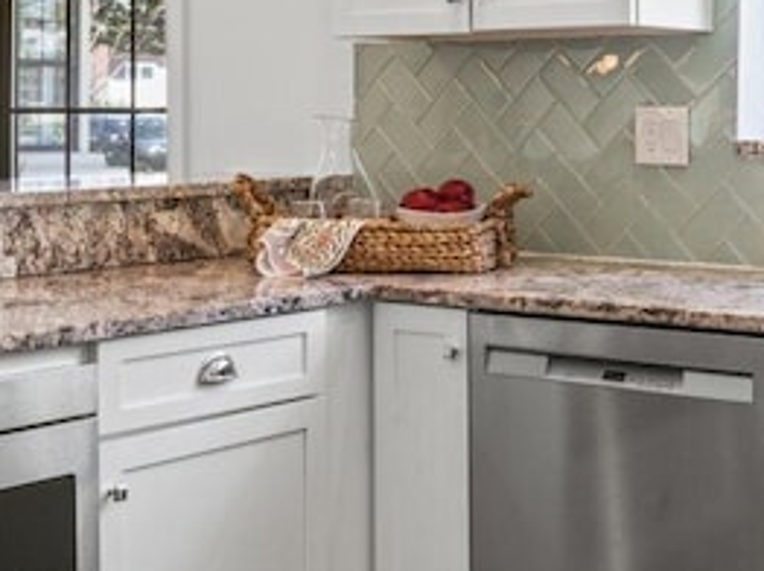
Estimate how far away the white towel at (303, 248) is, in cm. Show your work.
Endpoints: (255, 244), (353, 244)
Actual size: about 19.0 cm
Size in the image = 353 - 255 = 98 px
Focal length: about 1540 px
Distance from the camera = focal length * actual size / size in the image = 1540 * 19.0 / 98 = 298.6 cm
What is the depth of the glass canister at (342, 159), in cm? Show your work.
Endpoints: (345, 114), (345, 212)
Actual size: about 22.3 cm
Size in the image = 212 - 114 = 98 px
Distance from the camera = focal length * actual size / size in the image = 1540 * 22.3 / 98 = 350.4 cm
